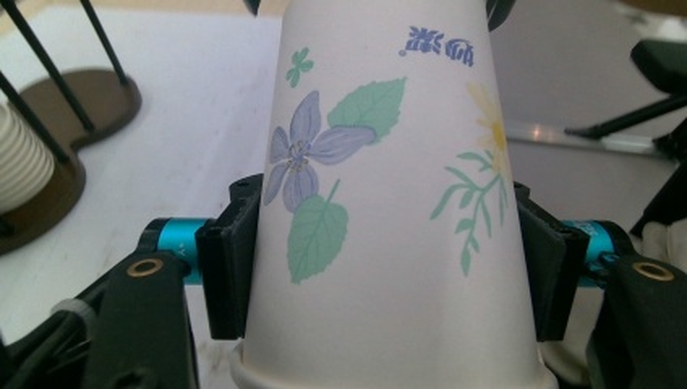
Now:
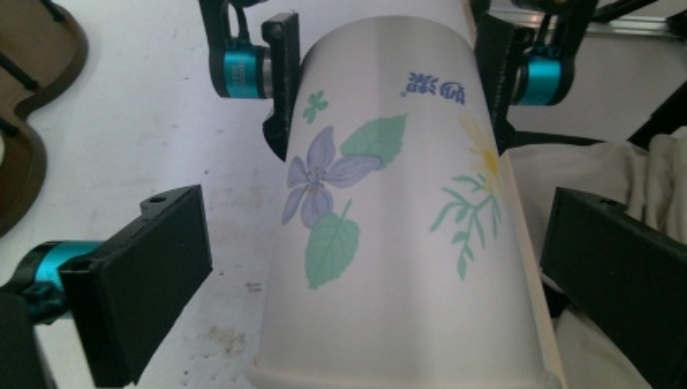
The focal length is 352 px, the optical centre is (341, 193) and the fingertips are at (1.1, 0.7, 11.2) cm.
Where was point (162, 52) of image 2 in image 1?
[201, 112]
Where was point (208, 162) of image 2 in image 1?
[223, 198]
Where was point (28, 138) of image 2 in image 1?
[74, 166]
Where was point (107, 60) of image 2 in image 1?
[154, 116]
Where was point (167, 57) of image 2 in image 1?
[204, 116]
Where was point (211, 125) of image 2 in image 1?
[232, 169]
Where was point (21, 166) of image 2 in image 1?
[63, 186]
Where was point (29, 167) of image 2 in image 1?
[69, 189]
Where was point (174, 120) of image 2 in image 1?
[201, 162]
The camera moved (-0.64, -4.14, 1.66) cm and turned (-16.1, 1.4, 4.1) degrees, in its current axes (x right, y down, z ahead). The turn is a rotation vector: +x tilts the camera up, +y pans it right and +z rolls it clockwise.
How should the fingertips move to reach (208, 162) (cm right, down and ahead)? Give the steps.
In image 1: (223, 198)
Lens distortion: small
Corrected for the turn = (223, 198) rotated by (16.1, -1.4, -4.1) degrees = (206, 106)
Disparity in y = 106 − 162 = -56 px
Pixels from centre = 106 − 193 = -87 px
Depth = (focal length × move down − pixels from centre × move ahead) ÷ disparity = (352 × (-4.14) − (-87) × 1.66) ÷ (-56) = (-1457.28 − (-144.42)) ÷ (-56) = -1312.86 ÷ (-56) = 23.4 cm
Right of the camera = (x − centre x) × depth ÷ focal length = (208 − 341) × 23.4 ÷ 352 = -8.8 cm
Down from the camera = (y − centre y) × depth ÷ focal length = (162 − 193) × 23.4 ÷ 352 = -2.1 cm
Offset = (right, down, depth) − fingertips = (-8.8, -2.1, 23.4) − (1.1, 0.7, 11.2) = (-9.9, -2.8, 12.2) cm
Between the fingers? no
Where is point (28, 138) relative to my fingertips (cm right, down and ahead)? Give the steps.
In image 1: (74, 166)
Lens distortion: small
Corrected for the turn = (74, 166) rotated by (16.1, -1.4, -4.1) degrees = (39, 82)
Disparity in y = 82 − 138 = -56 px
Pixels from centre = 82 − 193 = -111 px
Depth = (focal length × move down − pixels from centre × move ahead) ÷ disparity = (352 × (-4.14) − (-111) × 1.66) ÷ (-56) = (-1457.28 − (-184.26)) ÷ (-56) = -1273.02 ÷ (-56) = 22.7 cm
Right of the camera ≈ -20.4 cm
Down from the camera ≈ -3.6 cm
Offset = (right, down, depth) − fingertips = (-20.4, -3.6, 22.7) − (1.1, 0.7, 11.2) = (-21.5, -4.3, 11.5) cm
Between the fingers? no
